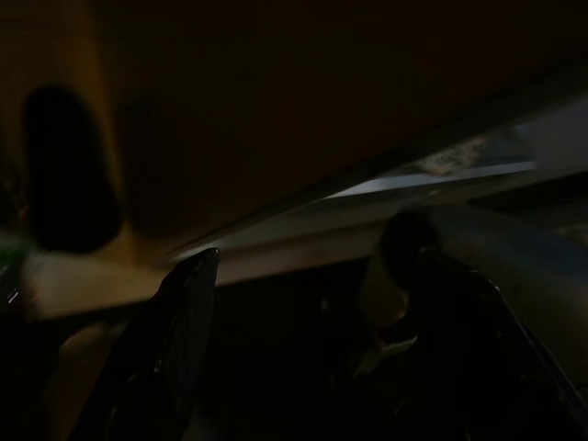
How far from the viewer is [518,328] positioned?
0.228 ft

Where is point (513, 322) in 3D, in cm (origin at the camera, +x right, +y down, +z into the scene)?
(4.1, 2.0, 7.0)

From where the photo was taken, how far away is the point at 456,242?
0.33 metres

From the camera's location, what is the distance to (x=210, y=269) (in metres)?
0.10

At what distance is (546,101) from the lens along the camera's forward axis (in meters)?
0.09

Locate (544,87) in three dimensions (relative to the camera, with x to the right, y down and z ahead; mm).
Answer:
(55, -30, 82)

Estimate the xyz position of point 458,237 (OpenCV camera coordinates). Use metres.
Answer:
(0.142, 0.015, 0.326)

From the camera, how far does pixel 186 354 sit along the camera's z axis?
7.6 cm

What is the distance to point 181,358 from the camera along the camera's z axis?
0.07m

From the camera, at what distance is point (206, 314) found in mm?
93

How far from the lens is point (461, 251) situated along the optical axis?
32.0cm

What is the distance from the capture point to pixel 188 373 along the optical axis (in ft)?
0.26
